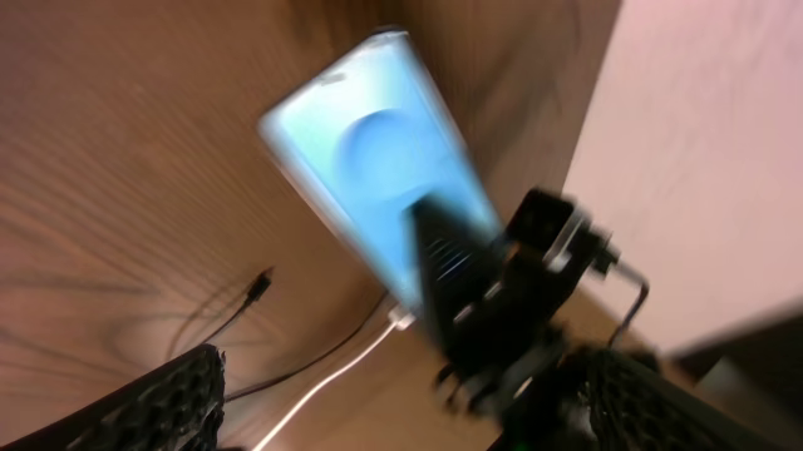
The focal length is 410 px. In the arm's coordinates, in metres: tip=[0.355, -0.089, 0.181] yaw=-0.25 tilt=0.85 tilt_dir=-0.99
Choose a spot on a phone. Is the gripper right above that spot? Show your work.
Phone: pixel (360, 135)
Going straight down, the gripper lands at: (122, 21)
Error right in the image ≈ 0.055 m
Error up in the image ≈ -0.028 m
Image right, in the arm's axes = (cos(yaw), sin(yaw)) = (cos(-0.25), sin(-0.25)) = (0.969, -0.247)
Image up, in the arm's axes = (-sin(yaw), cos(yaw)) = (0.247, 0.969)
Move = error right × image right + error up × image up = 0.055 × (0.969, -0.247) + (-0.028) × (0.247, 0.969) = (0.046, -0.041) m
New position = tip + move = (0.355, -0.089) + (0.046, -0.041) = (0.401, -0.130) m
Distance to move = √(0.046² + (-0.041)²) = 0.062 m
Lined up (within 0.02 m)? 0.062 ≥ 0.02, so no
